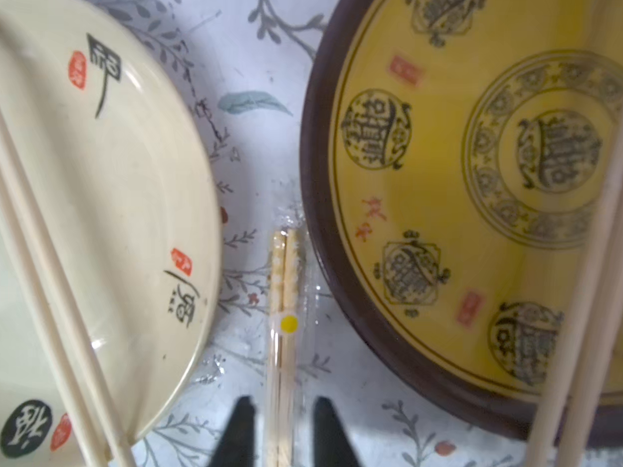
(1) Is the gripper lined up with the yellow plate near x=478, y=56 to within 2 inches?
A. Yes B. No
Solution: B. No
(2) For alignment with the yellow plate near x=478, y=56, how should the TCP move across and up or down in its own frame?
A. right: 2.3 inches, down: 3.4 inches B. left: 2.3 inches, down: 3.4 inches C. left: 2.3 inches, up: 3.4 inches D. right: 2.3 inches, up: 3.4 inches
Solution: D. right: 2.3 inches, up: 3.4 inches
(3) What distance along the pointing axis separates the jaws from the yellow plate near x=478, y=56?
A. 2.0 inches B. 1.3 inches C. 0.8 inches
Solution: A. 2.0 inches
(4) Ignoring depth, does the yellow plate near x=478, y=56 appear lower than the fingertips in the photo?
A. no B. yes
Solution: A. no
